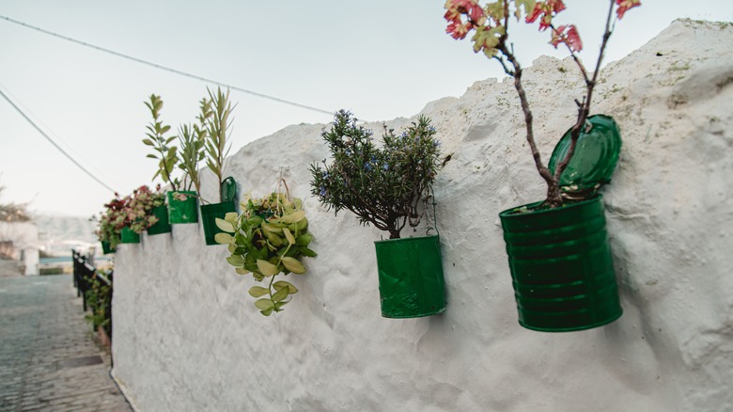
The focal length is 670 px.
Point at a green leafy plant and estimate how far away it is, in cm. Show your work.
Pixel: (268, 245)
Edge pixels: (263, 198), (272, 311)
Size in pixels = sqrt((272 - 263)^2 + (311 - 198)^2) = 113 px
Actual size ≈ 25.8 cm
Distance from the camera = focal length * actual size / size in pixels = 670 * 25.8 / 113 = 153.0 cm
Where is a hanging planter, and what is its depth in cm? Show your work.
Pixel: (567, 243)
Edge pixels: (550, 331), (591, 117)
Size in pixels = sqrt((591 - 550)^2 + (331 - 117)^2) = 218 px
Actual size ≈ 28.5 cm
Distance from the camera = focal length * actual size / size in pixels = 670 * 28.5 / 218 = 87.6 cm
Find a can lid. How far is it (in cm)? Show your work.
Pixel: (588, 157)
Edge pixels: (565, 197), (611, 118)
Size in pixels = sqrt((611 - 565)^2 + (197 - 118)^2) = 91 px
Actual size ≈ 13.3 cm
Distance from the camera = focal length * actual size / size in pixels = 670 * 13.3 / 91 = 97.9 cm
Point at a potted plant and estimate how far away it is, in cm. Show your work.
Pixel: (387, 206)
Edge pixels: (348, 112), (425, 315)
Size in pixels = sqrt((425 - 348)^2 + (315 - 112)^2) = 217 px
Actual size ≈ 37.3 cm
Distance from the camera = focal length * actual size / size in pixels = 670 * 37.3 / 217 = 115.2 cm
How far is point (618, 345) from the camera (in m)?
0.93
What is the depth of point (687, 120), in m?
0.90
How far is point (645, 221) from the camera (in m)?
0.91
